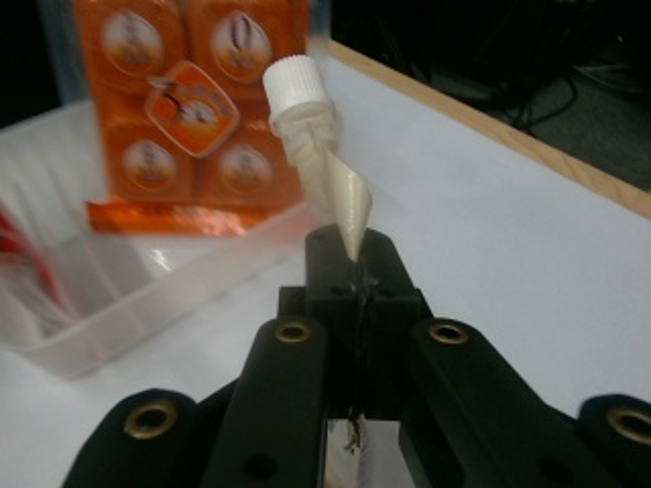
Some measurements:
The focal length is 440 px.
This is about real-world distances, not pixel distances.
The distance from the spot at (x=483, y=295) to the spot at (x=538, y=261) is 5 centimetres.
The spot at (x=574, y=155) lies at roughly 137 centimetres from the camera.
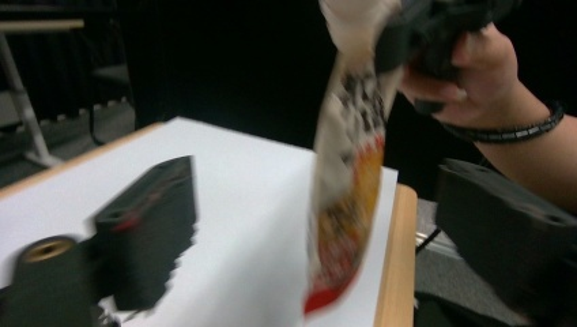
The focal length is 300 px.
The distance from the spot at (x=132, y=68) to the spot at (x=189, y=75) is 27 centimetres.
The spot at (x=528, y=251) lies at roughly 6 centimetres from the camera.
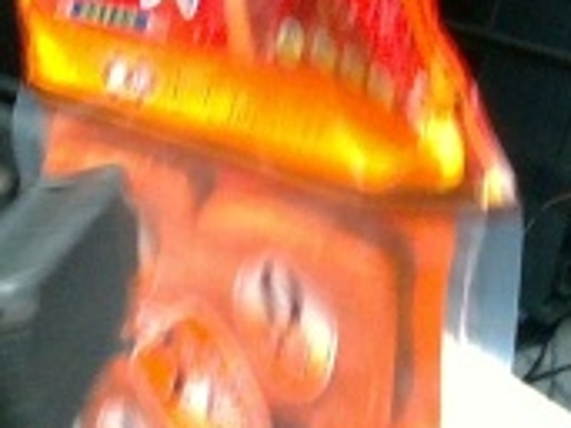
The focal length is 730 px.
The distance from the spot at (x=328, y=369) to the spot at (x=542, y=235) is 164 centimetres.
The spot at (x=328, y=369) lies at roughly 19 centimetres from the camera.
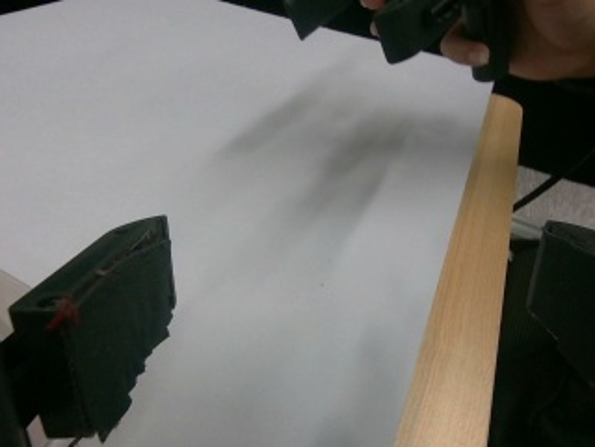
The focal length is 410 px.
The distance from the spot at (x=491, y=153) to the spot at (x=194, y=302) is 30 centimetres.
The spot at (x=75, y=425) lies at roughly 7 centimetres from the camera.
